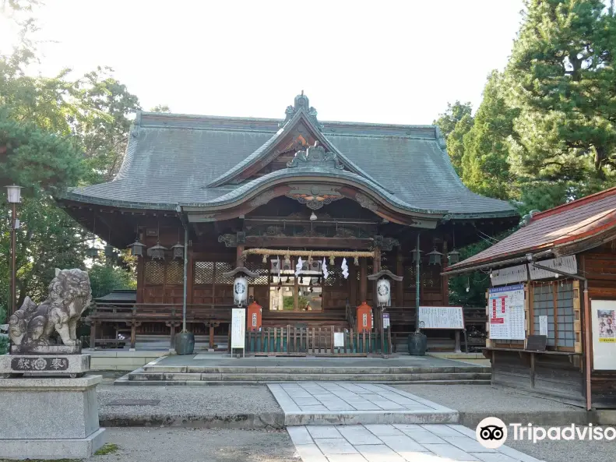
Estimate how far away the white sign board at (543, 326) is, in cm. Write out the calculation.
Endpoints: (543, 315), (543, 335)
Actual span: about 35.5 cm
Span in the image = 335 - 315 = 20 px
Focal length: about 560 px
Distance from the camera = focal length * actual span / span in the image = 560 * 35.5 / 20 = 994.0 cm
